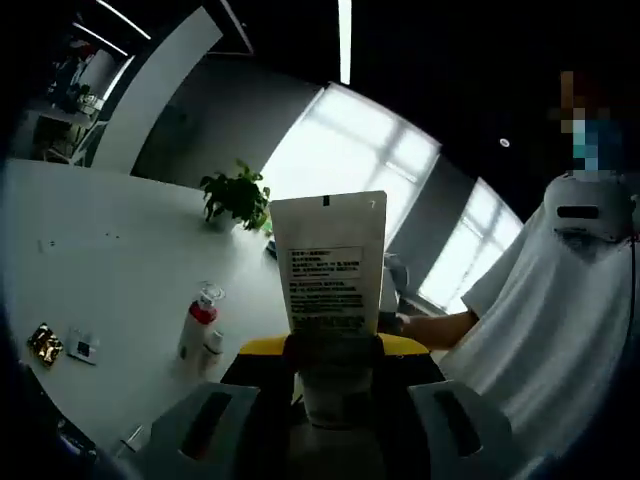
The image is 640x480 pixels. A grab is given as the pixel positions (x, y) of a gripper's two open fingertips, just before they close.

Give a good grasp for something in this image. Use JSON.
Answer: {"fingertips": [[196, 290], [217, 320]]}

